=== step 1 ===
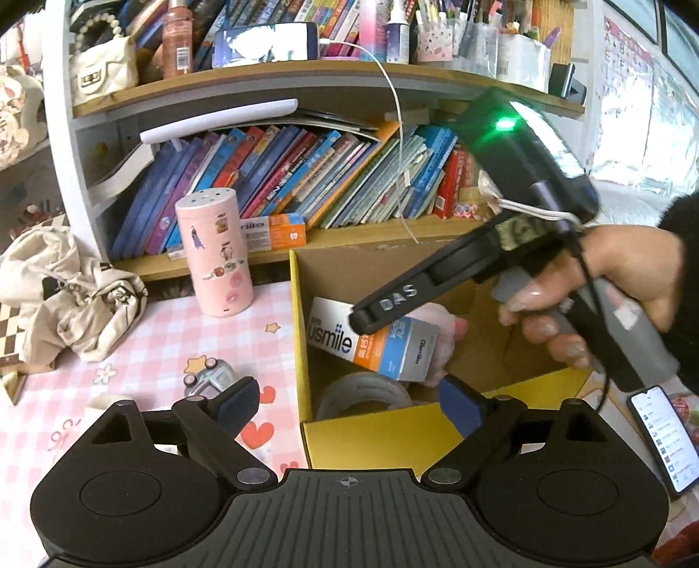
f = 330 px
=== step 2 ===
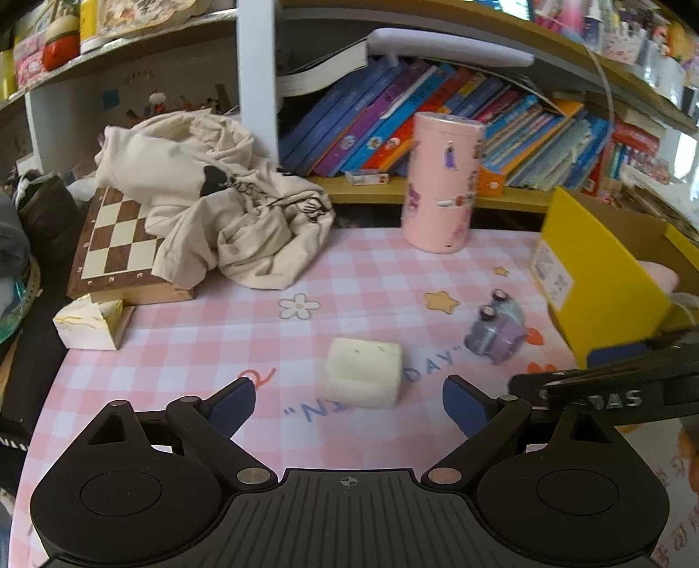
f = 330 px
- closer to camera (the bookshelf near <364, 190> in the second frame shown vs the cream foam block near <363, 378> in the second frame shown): cream foam block
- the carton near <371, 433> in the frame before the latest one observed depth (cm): 19
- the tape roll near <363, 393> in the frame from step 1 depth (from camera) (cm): 31
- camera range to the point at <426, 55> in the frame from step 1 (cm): 41
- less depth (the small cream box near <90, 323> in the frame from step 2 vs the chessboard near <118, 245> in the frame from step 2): small cream box
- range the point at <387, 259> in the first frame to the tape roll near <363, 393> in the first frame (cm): 15
